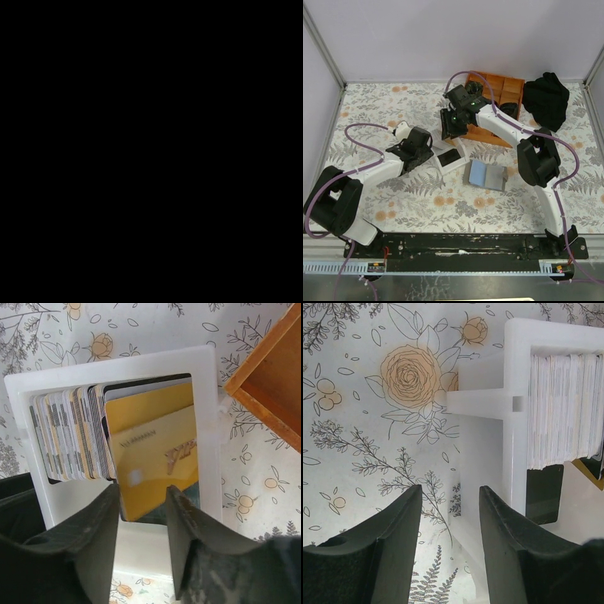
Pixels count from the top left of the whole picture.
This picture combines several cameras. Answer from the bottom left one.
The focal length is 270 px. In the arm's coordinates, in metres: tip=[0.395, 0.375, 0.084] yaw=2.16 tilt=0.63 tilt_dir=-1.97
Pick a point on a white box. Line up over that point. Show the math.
White box: at (16, 416)
Spot straight below the gripper: (146, 484)
Error right in the image ≈ -0.081 m
Error up in the image ≈ 0.036 m
Image right, in the arm's axes = (cos(yaw), sin(yaw)) = (cos(2.16), sin(2.16)) = (-0.556, 0.831)
Image up, in the arm's axes = (-sin(yaw), cos(yaw)) = (-0.831, -0.556)
Move = error right × image right + error up × image up = -0.081 × (-0.556, 0.831) + 0.036 × (-0.831, -0.556) = (0.015, -0.087) m
Goal = tip + move = (0.395, 0.375) + (0.015, -0.087) = (0.410, 0.288) m
Length of the move = √(0.015² + (-0.087)²) = 0.088 m
Already lined up (within 0.02 m)? 0.088 ≥ 0.02, so no
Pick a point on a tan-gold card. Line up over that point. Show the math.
Tan-gold card: at (154, 447)
Spot straight below the gripper: (146, 484)
Error right in the image ≈ 0.002 m
Error up in the image ≈ 0.021 m
Image right, in the arm's axes = (cos(yaw), sin(yaw)) = (cos(2.16), sin(2.16)) = (-0.556, 0.831)
Image up, in the arm's axes = (-sin(yaw), cos(yaw)) = (-0.831, -0.556)
Move = error right × image right + error up × image up = 0.002 × (-0.556, 0.831) + 0.021 × (-0.831, -0.556) = (-0.019, -0.010) m
Goal = tip + move = (0.395, 0.375) + (-0.019, -0.010) = (0.376, 0.365) m
Length of the move = √((-0.019)² + (-0.010)²) = 0.021 m
Already lined up (within 0.02 m)? 0.021 ≥ 0.02, so no
